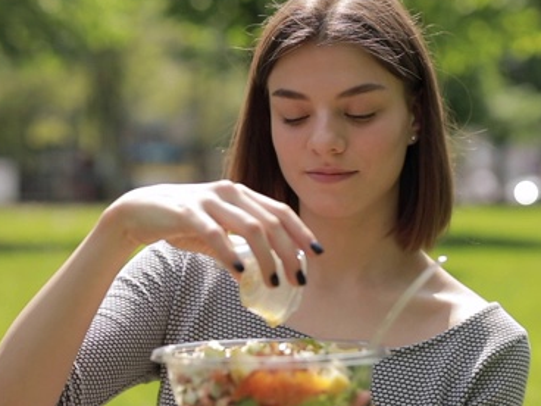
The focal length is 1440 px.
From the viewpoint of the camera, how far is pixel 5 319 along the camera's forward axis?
12.9m

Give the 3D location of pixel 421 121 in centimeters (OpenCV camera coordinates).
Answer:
(32, -17, 302)

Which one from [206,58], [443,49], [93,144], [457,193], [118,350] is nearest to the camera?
[118,350]

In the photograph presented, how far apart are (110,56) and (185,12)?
883 inches

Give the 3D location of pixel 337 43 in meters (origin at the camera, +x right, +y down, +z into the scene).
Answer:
(0.13, -0.30, 2.74)

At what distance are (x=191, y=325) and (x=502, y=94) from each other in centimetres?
4606

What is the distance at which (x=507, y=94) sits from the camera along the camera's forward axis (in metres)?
49.2

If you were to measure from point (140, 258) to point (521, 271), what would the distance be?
16.6 meters

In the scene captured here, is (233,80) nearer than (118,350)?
No

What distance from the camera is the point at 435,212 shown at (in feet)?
10.1

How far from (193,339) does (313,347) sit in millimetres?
749

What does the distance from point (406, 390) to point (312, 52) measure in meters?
0.69

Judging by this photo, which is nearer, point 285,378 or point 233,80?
point 285,378

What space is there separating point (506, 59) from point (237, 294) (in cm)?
5713

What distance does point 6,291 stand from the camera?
598 inches

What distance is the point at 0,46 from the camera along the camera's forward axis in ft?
79.1

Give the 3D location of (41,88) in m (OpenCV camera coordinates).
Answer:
(-7.49, -3.73, 47.55)

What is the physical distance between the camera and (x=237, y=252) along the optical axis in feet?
6.80

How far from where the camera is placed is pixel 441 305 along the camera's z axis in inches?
117

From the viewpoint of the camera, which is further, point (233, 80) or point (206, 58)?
point (233, 80)

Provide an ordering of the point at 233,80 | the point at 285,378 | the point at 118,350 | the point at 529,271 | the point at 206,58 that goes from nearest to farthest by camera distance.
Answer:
the point at 285,378 → the point at 118,350 → the point at 529,271 → the point at 206,58 → the point at 233,80

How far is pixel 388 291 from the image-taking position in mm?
3022

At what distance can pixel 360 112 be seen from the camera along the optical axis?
275 cm
